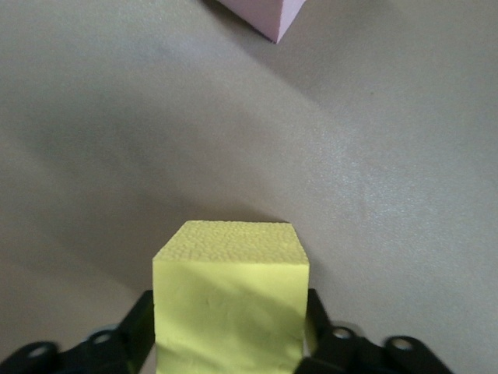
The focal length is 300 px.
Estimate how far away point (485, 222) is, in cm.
16.8
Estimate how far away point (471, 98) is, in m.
0.160
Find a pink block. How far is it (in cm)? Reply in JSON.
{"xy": [272, 15], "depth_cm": 12.9}
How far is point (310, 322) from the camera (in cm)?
12.5
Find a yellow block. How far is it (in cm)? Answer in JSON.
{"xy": [230, 280], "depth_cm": 11.0}
